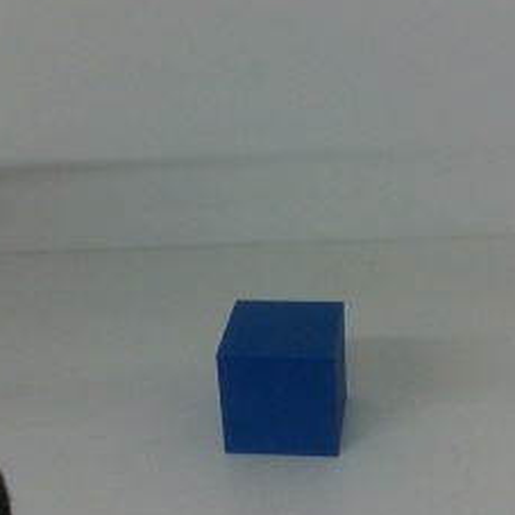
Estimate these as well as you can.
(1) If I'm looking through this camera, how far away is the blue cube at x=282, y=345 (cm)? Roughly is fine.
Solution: Somewhere near 43 cm.
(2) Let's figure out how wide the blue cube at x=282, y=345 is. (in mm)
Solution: Roughly 53 mm.
